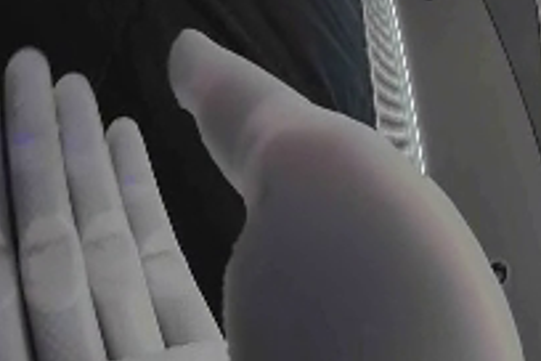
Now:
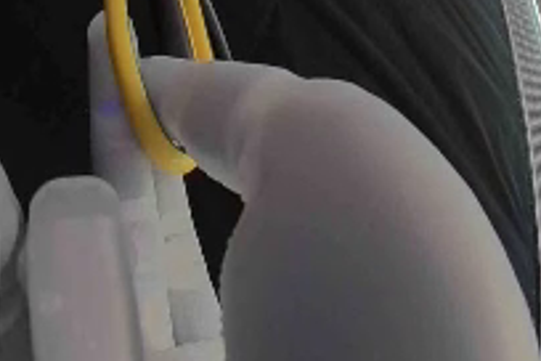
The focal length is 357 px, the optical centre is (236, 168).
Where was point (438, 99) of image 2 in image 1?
[290, 65]
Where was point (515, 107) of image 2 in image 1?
[363, 72]
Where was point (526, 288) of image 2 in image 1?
hidden
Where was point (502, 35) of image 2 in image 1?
[355, 8]
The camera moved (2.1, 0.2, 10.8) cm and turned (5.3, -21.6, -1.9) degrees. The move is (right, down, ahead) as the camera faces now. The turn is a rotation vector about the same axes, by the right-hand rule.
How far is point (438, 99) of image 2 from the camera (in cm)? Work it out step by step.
In image 1: (290, 65)
Lens distortion: too large to triangulate
Depth by eye: about 103.0 cm
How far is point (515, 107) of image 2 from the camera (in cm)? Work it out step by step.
In image 1: (363, 72)
Lens distortion: too large to triangulate
Depth by eye: about 138.9 cm
